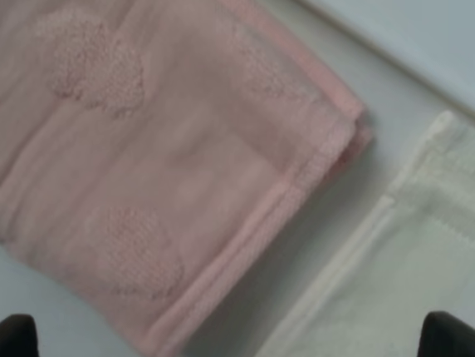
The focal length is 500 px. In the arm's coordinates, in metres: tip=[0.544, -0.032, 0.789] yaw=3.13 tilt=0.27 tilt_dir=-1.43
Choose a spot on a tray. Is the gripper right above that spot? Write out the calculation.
Tray: pixel (409, 34)
Where the gripper would land: (227, 275)
Error right in the picture: about 0.067 m
Error up in the picture: about 0.082 m
Picture right, in the arm's axes = (cos(yaw), sin(yaw)) = (cos(3.13), sin(3.13)) = (-1.000, 0.012)
Picture up, in the arm's axes = (-sin(yaw), cos(yaw)) = (-0.012, -1.000)
Move = error right * picture right + error up * picture up = 0.067 * (-1.000, 0.012) + 0.082 * (-0.012, -1.000) = (-0.068, -0.081) m
Target = tip + move = (0.544, -0.032) + (-0.068, -0.081) = (0.476, -0.113) m
Distance to move = sqrt((-0.068)^2 + (-0.081)^2) = 0.106 m
Lined up (within 0.02 m)? 0.106 >= 0.02, so no
